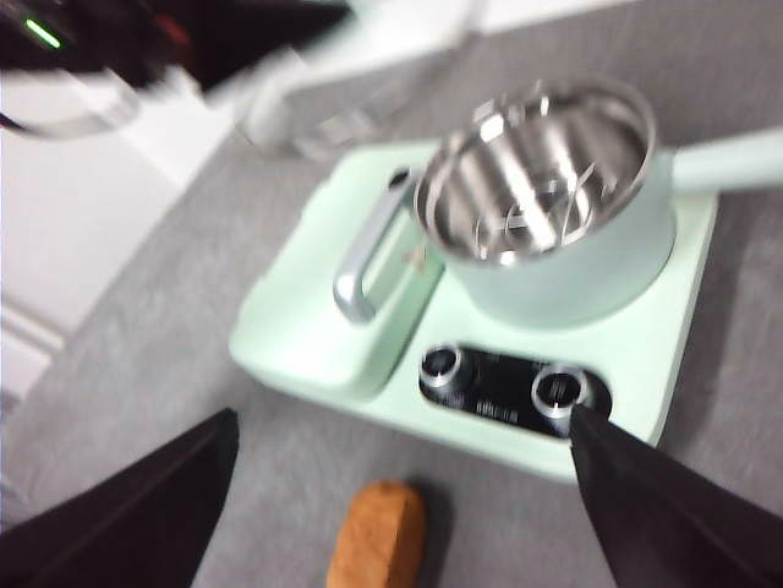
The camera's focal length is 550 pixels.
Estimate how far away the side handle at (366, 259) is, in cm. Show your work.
Real size ≈ 12.1 cm
Edge pixels: (347, 318), (394, 174)
Size in the image = √((394 - 347)² + (318 - 174)²) = 151 px
Depth = focal length · real size / size in the image = 550 · 12.1 / 151 = 44.1 cm
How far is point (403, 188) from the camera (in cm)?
42.6
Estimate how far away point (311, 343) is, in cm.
43.4
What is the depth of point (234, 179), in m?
0.873
